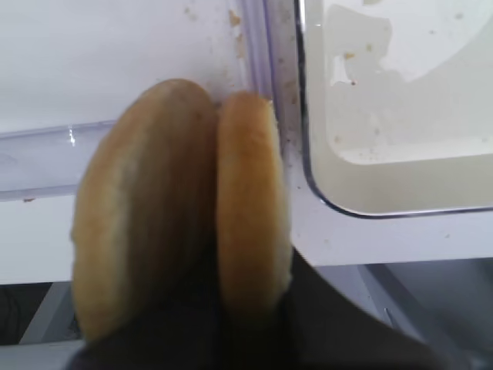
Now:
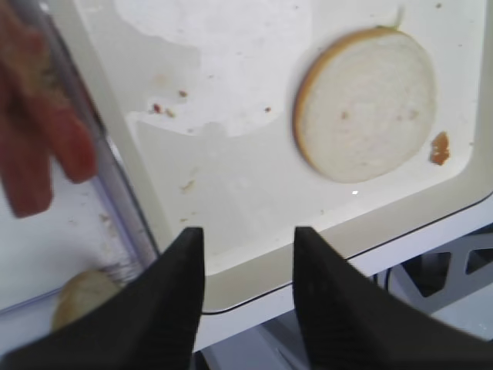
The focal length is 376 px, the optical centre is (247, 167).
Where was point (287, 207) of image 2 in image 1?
out of view
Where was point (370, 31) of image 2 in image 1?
out of view
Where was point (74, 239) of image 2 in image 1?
[190, 42]
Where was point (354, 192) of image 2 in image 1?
out of view
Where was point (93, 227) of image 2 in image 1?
[219, 29]
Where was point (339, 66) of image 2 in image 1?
out of view
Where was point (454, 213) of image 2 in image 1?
out of view
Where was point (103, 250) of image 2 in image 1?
[225, 74]
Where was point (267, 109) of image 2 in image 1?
out of view
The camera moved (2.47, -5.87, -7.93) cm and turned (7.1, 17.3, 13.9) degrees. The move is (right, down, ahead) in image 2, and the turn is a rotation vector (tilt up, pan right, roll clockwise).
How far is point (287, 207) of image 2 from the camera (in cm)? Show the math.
Same point in image 1: out of view, so can't triangulate
Estimated depth ~ 25.3 cm
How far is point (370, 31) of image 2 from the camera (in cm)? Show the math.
Same point in image 1: out of view, so can't triangulate
Estimated depth ~ 21.5 cm
